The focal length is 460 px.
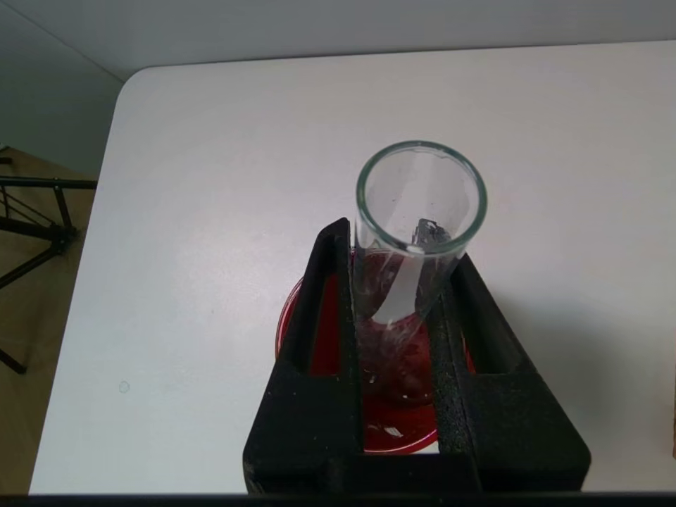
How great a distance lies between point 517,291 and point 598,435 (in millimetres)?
81

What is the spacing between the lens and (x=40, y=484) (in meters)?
0.33

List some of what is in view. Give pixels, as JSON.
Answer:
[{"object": "clear test tube", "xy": [422, 205]}]

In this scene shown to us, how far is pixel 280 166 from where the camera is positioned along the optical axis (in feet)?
1.02

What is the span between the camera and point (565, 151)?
254 millimetres

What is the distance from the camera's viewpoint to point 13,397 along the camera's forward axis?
1.35 meters

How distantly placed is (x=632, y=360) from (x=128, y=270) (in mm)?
327

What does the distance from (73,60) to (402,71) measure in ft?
0.91

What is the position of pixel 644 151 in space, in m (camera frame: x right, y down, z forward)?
(0.167, -0.056, 0.241)

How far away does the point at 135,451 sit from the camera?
309 millimetres

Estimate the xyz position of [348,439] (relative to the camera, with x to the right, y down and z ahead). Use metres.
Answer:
(0.002, 0.029, 0.072)

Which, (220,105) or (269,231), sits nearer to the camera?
(269,231)

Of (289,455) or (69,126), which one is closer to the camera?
(289,455)

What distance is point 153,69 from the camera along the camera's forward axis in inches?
14.52

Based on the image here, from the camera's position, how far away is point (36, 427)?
51.32 inches

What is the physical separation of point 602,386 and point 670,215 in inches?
3.78

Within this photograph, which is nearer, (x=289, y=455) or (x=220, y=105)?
(x=289, y=455)

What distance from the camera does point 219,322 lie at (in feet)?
1.00
